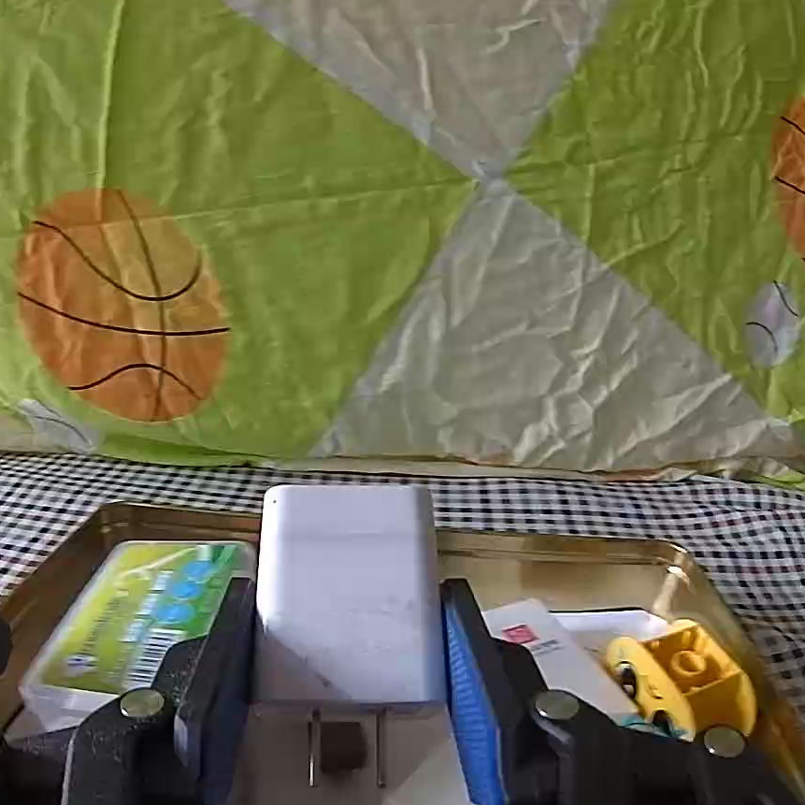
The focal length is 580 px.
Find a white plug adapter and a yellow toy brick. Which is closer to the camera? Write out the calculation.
White plug adapter: pixel (348, 597), depth ≈ 10.7 cm
Yellow toy brick: pixel (694, 672), depth ≈ 16.4 cm
Compare the depths: 10.7 < 16.4
Answer: white plug adapter
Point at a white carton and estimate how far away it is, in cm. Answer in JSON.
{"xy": [553, 644], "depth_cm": 20.5}
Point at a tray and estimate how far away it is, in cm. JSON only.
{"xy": [694, 569], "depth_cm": 22.3}
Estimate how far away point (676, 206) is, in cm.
32.5
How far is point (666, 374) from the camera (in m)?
0.368
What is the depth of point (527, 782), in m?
0.065
